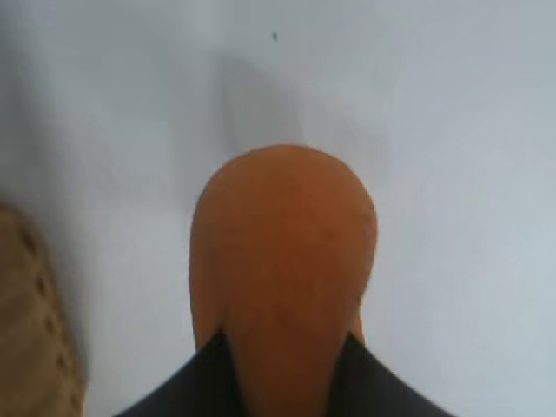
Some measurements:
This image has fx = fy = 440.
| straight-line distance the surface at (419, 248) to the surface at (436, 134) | 5.0 cm |
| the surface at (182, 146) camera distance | 19.5 cm |
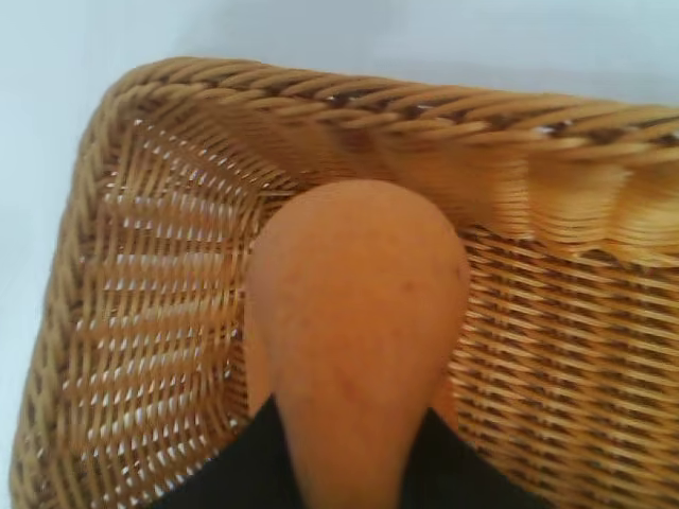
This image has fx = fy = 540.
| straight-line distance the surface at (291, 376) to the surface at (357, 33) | 19.1 cm |
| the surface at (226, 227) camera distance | 24.1 cm |
